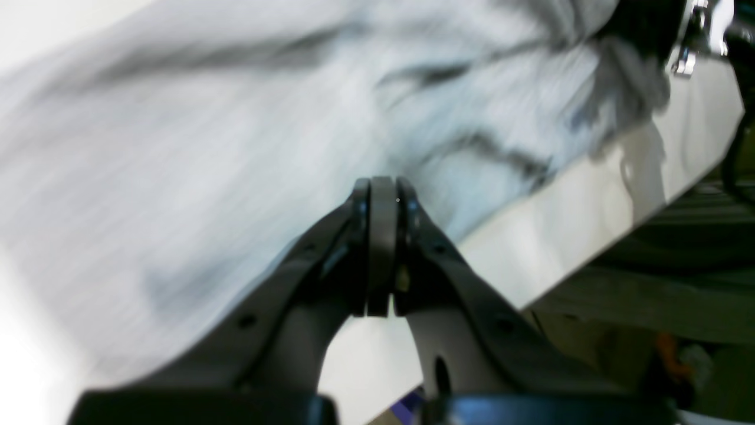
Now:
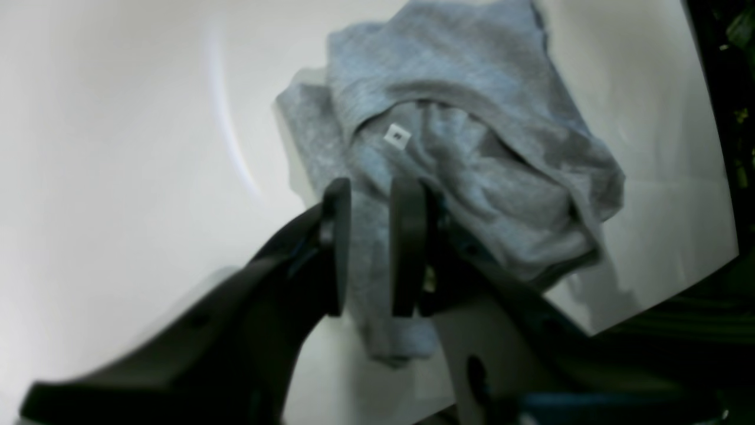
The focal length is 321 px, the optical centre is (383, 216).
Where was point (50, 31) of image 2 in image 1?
out of view
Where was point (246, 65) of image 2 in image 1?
out of view
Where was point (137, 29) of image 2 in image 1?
out of view
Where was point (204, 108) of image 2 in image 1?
out of view
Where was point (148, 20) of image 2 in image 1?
out of view
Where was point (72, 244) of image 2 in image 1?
out of view
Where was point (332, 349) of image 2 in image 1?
hidden
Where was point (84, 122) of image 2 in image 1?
out of view
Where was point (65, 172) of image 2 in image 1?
out of view
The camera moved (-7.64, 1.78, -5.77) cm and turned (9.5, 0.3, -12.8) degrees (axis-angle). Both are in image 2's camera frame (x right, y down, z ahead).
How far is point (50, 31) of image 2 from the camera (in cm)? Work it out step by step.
Match in image 1: out of view, so can't triangulate
Estimated depth ≈ 15.1 cm
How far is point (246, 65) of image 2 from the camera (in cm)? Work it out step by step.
Match in image 1: out of view, so can't triangulate
Estimated depth ≈ 19.3 cm
